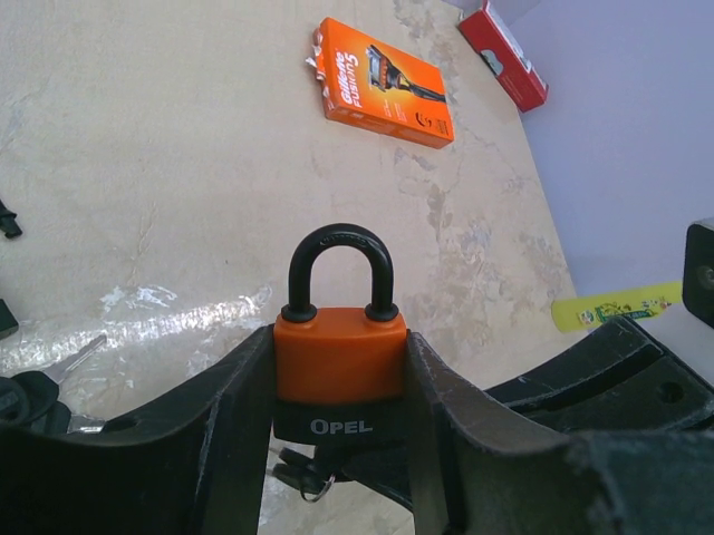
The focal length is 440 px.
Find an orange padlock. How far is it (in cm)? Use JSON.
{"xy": [338, 356], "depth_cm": 13.2}
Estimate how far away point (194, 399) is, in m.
0.087
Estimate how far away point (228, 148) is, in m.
0.352
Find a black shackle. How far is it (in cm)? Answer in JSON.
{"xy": [298, 311], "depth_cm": 13.5}
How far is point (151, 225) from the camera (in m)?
0.299
